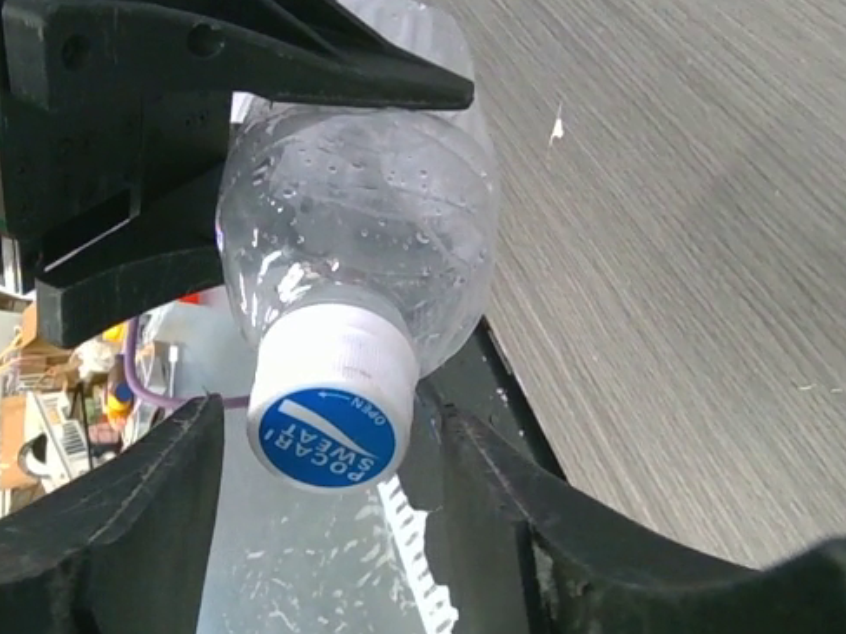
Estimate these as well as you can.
> Cropping in from just one edge, from which edge, top or bottom, would the cap @ [330, 407] survive longer than the wider bottle @ [356, 214]?
top
> If detections are sorted by top-left-origin y in ascending order, which comes first, the cap @ [330, 407] or the wider bottle @ [356, 214]?
the wider bottle
> If the length of the wider bottle @ [356, 214] is found by multiplying the length of the cap @ [330, 407] by some factor, would a factor smaller than 1 be wrong?
yes
